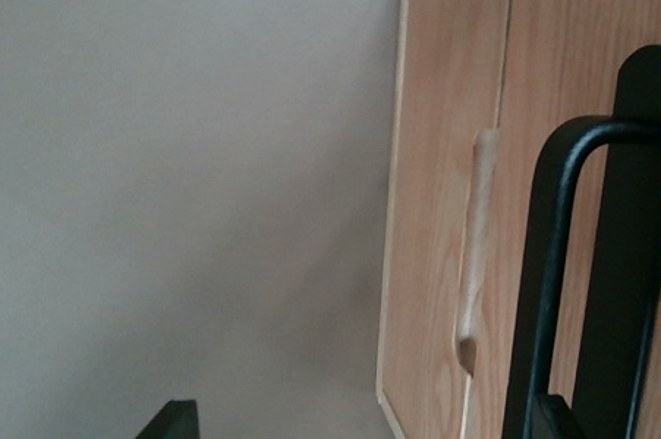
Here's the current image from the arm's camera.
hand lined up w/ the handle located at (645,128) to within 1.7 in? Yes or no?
no
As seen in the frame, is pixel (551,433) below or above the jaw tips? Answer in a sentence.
Pixel (551,433) appears below the jaw tips in the frame.
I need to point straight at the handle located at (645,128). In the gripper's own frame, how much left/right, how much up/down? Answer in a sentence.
The sideways and vertical offset from the gripper's axis to the handle located at (645,128) is 7.9 cm to the right and 7.2 cm up.
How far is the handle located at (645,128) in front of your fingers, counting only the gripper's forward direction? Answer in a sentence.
Measured along the approach axis, the fingertips are short of the handle located at (645,128) by 0.6 cm.
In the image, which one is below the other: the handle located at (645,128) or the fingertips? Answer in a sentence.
The fingertips appear below the handle located at (645,128) in the image.
